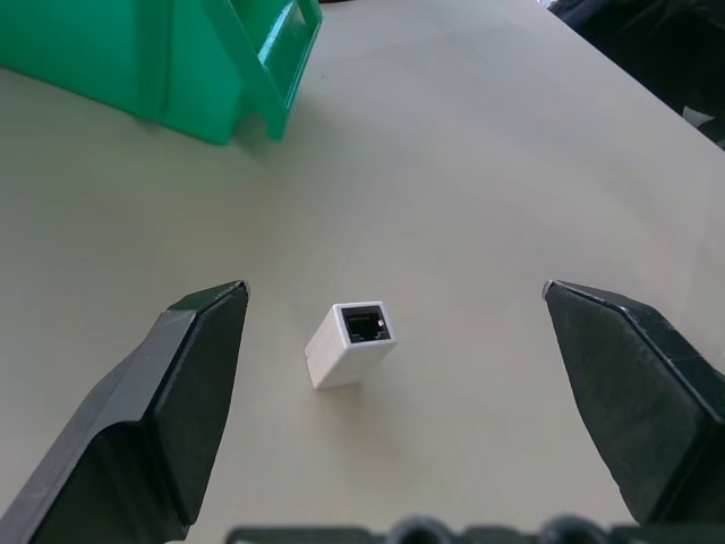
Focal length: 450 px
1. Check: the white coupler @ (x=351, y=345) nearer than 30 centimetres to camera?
Yes
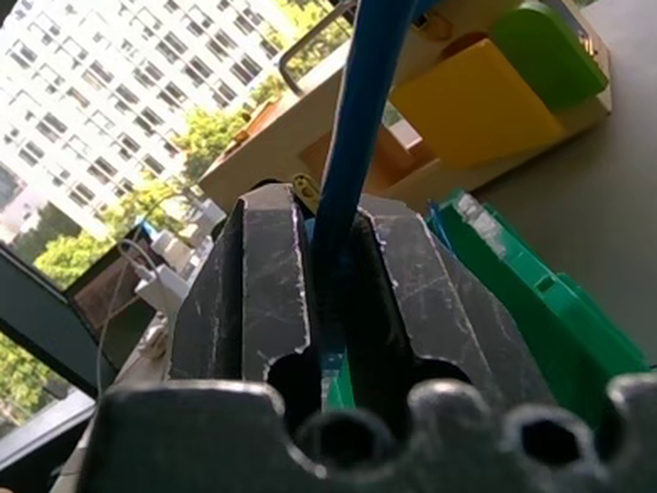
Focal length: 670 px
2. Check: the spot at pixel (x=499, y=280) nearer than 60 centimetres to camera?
Yes
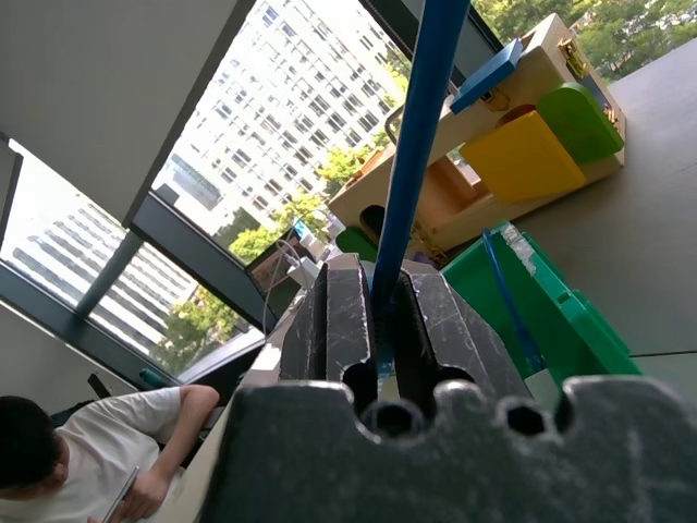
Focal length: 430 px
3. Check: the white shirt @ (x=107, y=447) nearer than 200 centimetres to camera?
Yes
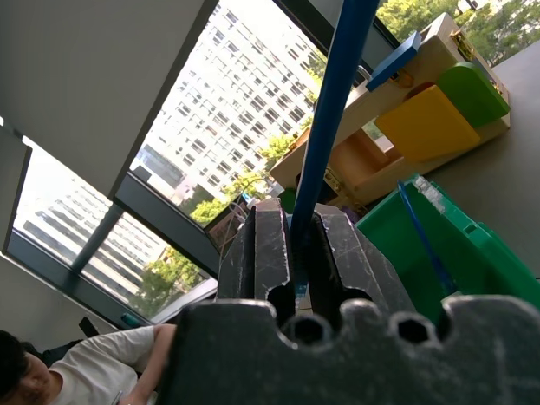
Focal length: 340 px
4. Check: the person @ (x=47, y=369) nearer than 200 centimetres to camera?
Yes
